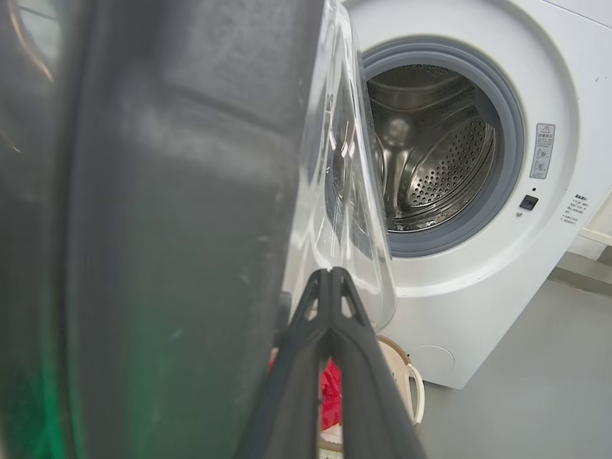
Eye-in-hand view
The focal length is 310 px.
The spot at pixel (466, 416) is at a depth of 25.5 inches.
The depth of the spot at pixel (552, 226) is 18.2 inches.
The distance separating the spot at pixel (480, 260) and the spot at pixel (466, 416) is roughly 14.2 inches.
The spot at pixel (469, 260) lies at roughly 21.1 inches from the camera.
